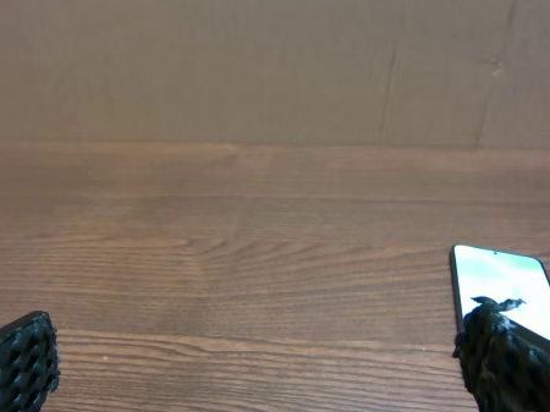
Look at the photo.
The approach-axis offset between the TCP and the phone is 20.7 cm.
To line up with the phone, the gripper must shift right.
